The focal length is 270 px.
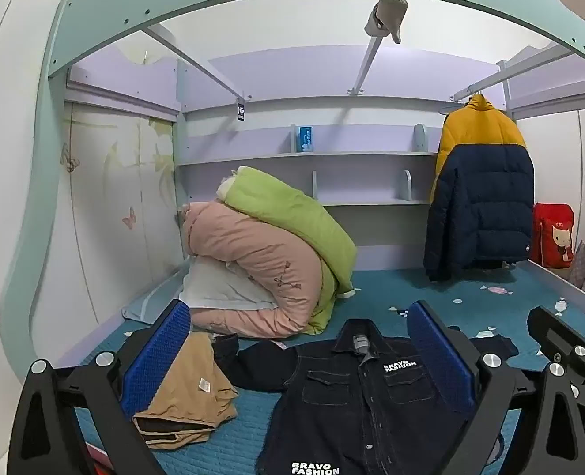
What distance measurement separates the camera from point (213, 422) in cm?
44.2

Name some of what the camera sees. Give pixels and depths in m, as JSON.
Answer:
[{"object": "teal bedspread", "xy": [232, 450], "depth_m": 0.443}]

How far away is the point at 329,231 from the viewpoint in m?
1.006

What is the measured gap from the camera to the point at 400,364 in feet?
2.209

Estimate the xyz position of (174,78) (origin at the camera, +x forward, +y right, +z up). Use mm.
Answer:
(1174, -636, 837)

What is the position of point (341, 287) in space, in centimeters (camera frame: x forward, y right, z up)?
(103.1, 18.9, -19.3)

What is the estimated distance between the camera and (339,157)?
4.137ft

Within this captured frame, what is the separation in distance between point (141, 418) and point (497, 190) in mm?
1397

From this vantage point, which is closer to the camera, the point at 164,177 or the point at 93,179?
the point at 93,179

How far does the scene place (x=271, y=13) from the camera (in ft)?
3.622

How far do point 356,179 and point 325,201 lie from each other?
0.190 metres

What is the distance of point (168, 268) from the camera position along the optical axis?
1.267 metres

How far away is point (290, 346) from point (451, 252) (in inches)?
29.26

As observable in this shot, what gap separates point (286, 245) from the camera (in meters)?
0.867

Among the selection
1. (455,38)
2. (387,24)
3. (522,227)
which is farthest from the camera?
(455,38)

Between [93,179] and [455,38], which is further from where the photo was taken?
[455,38]

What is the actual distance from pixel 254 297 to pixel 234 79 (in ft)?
3.526

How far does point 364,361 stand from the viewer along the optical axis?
27.93 inches
